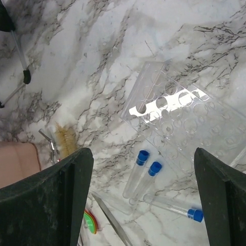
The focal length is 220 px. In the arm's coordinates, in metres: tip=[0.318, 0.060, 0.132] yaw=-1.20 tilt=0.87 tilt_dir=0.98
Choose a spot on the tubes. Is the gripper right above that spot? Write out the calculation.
Tubes: at (147, 179)
Going straight down, the gripper lands at: (205, 124)
Offset right in the picture ~ -0.077 m
Offset up in the picture ~ -0.083 m
Picture right, in the arm's axes = (cos(yaw), sin(yaw)) = (cos(-1.20), sin(-1.20)) = (0.362, -0.932)
Picture up, in the arm's axes = (-sin(yaw), cos(yaw)) = (0.932, 0.362)
Move = offset right * picture right + offset up * picture up = -0.077 * (0.362, -0.932) + (-0.083) * (0.932, 0.362) = (-0.105, 0.042) m
New position = tip + move = (0.318, 0.060) + (-0.105, 0.042) = (0.213, 0.102) m
Distance to move = sqrt((-0.105)**2 + 0.042**2) = 0.113 m
Lined up (within 0.02 m)? 0.113 >= 0.02, so no
